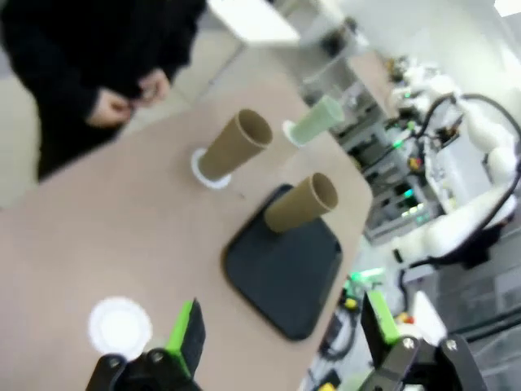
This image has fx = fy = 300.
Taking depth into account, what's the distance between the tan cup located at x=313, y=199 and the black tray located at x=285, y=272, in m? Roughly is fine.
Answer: about 0.19 meters
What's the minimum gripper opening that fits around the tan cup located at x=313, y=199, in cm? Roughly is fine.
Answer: about 7 centimeters
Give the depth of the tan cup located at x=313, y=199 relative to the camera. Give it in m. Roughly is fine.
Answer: about 0.55 meters
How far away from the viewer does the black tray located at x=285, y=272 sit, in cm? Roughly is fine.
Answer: about 64 centimeters
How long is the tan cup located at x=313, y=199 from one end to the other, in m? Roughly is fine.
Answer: about 0.17 meters
